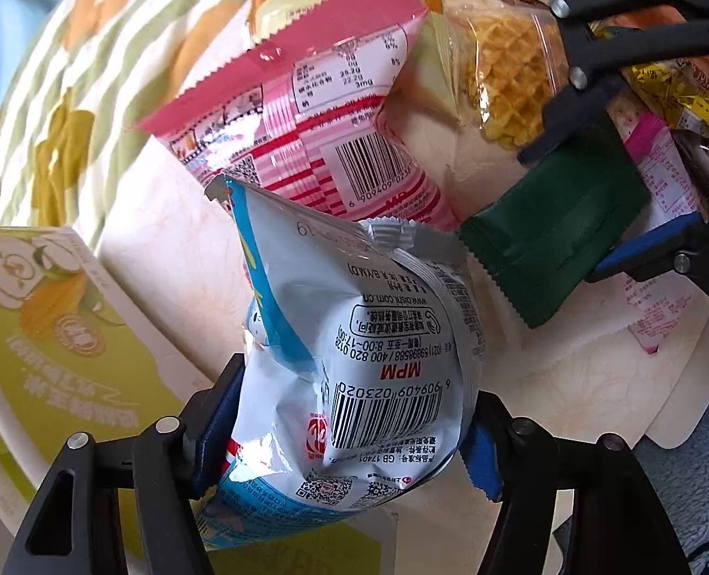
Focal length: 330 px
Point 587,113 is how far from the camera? The depth at point 587,113 is 8.0 cm.
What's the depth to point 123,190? The depth at point 123,190 is 19.5 cm.
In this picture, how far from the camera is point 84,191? The range from the camera to point 84,191 is 38.7 cm.
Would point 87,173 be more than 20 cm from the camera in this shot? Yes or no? yes
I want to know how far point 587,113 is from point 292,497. distance from point 587,113 to point 292,497 is roughly 14.2 cm
